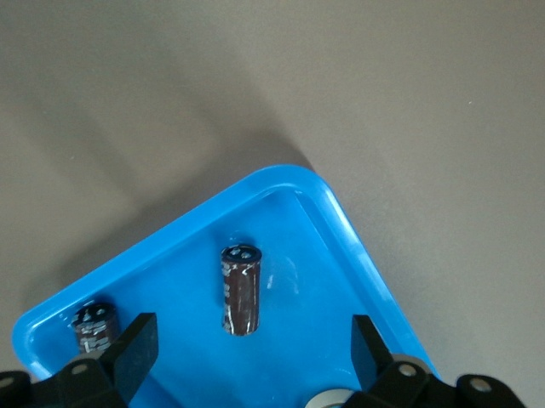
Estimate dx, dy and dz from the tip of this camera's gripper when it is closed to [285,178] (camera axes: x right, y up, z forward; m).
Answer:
(0.017, 0.080, 0.038)

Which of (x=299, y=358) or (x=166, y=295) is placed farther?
(x=299, y=358)

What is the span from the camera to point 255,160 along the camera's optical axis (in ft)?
0.756

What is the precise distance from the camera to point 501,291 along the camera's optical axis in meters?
0.269

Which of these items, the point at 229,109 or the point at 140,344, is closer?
the point at 140,344

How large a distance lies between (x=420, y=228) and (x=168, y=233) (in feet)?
0.599

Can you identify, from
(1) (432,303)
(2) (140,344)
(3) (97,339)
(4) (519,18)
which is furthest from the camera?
(1) (432,303)

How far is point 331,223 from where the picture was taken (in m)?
0.214

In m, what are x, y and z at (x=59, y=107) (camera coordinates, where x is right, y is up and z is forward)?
(-0.143, 0.066, 0.216)

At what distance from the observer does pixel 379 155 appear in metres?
0.231

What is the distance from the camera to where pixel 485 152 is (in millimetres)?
231

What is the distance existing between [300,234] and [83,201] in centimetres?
16.0

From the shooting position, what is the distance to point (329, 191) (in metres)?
0.206

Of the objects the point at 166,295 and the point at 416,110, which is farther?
the point at 166,295

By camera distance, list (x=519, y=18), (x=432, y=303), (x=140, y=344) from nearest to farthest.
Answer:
(x=140, y=344) < (x=519, y=18) < (x=432, y=303)

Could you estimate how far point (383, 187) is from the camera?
23.8 centimetres

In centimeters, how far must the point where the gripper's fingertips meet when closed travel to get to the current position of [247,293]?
6.4

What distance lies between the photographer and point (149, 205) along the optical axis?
0.240 m

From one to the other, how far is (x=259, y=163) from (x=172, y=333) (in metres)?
0.160

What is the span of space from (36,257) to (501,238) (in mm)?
359

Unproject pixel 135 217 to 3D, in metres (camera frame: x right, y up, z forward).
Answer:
(-0.103, -0.007, 0.242)

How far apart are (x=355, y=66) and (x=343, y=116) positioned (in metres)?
0.031

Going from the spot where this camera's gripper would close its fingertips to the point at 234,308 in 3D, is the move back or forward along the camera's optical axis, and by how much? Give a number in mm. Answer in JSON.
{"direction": "forward", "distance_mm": 67}

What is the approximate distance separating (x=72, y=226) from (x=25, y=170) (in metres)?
0.049

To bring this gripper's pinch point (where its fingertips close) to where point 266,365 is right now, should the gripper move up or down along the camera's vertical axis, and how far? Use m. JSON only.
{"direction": "down", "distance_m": 0.075}

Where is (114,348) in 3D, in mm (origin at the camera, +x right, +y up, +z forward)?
(-58, -51, 118)

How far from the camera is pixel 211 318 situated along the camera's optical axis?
269 millimetres
